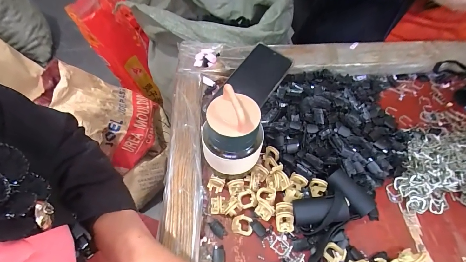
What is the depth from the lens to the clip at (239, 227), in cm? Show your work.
Opposite edges: (242, 214), (242, 235)
Real span across the line of sight ≈ 2.6 cm
Span in the image = 235 − 214 = 21 px
Focal length ≈ 240 px
Depth = focal length × real span ÷ span in the image = 240 × 2.6 ÷ 21 = 29.7 cm
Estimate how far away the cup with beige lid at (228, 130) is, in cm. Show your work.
Opposite edges: (230, 84), (230, 178)
Real span across the line of sight ≈ 11.2 cm
Span in the image = 178 − 84 = 94 px
Depth = focal length × real span ÷ span in the image = 240 × 11.2 ÷ 94 = 28.6 cm
